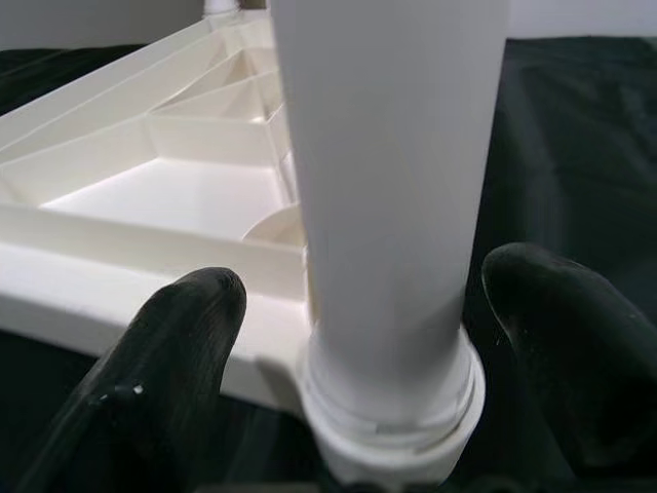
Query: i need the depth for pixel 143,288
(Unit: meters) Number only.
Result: 0.154
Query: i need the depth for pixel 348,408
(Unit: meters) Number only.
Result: 0.096
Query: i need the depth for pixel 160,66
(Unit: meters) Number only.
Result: 0.373
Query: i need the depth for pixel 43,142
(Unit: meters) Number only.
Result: 0.267
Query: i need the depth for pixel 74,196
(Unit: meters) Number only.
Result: 0.256
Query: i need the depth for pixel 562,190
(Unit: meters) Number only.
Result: 0.228
